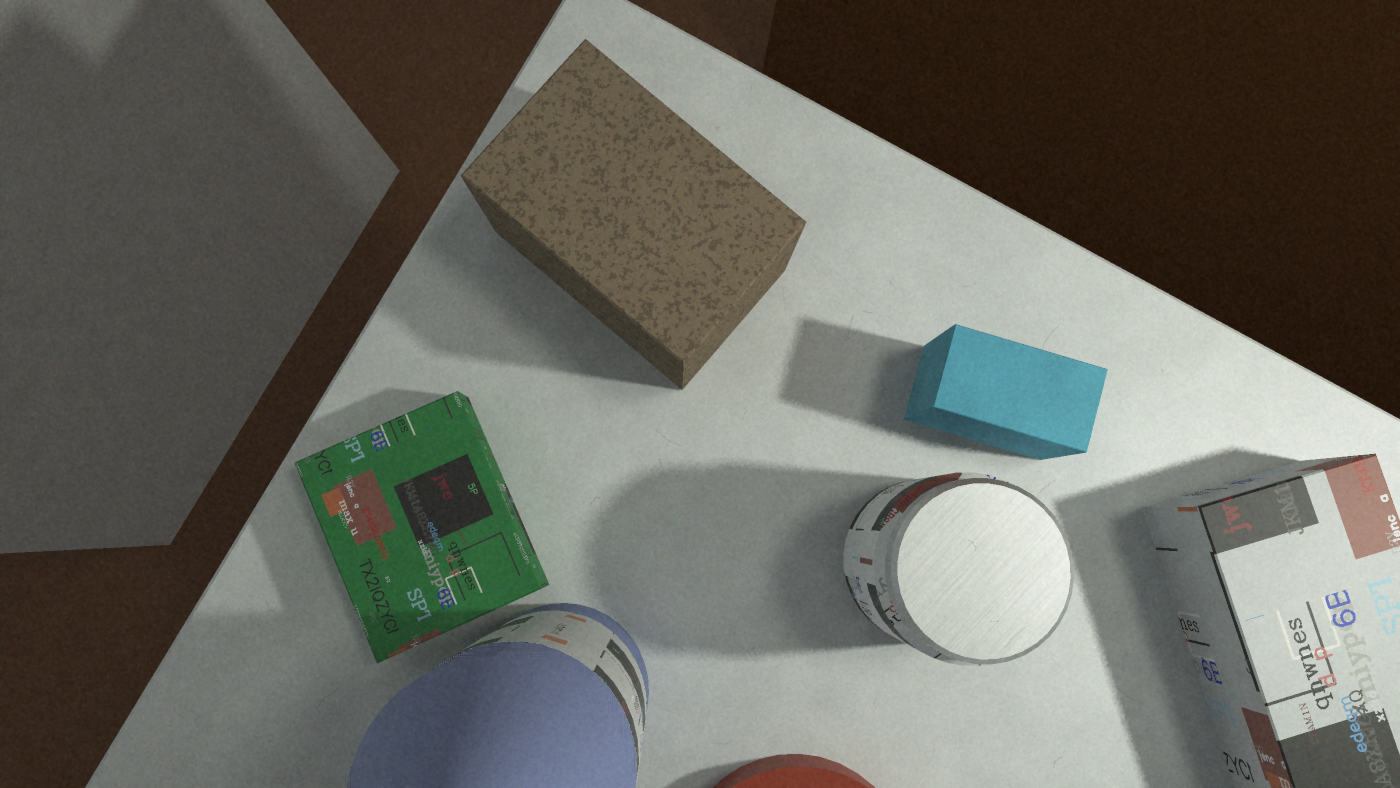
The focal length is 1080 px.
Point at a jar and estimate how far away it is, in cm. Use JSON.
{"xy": [960, 567], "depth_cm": 38.3}
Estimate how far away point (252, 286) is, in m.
1.155
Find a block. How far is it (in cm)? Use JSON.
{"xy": [1006, 394], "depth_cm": 43.4}
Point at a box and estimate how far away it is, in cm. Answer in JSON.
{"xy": [421, 525], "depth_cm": 45.1}
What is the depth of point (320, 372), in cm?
132.7
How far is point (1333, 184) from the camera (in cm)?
94.7
